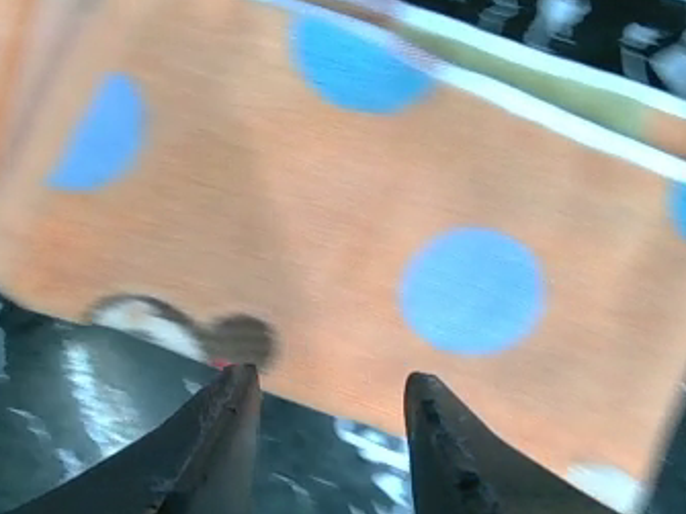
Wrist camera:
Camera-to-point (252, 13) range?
About 24.5 cm.

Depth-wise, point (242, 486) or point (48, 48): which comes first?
Point (242, 486).

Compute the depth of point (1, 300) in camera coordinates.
About 26.2 cm.

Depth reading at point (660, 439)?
About 28.5 cm.

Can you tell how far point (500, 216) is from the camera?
About 26.0 cm.

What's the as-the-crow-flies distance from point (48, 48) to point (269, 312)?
About 10.7 cm.

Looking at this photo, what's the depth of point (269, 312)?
About 25.0 cm.

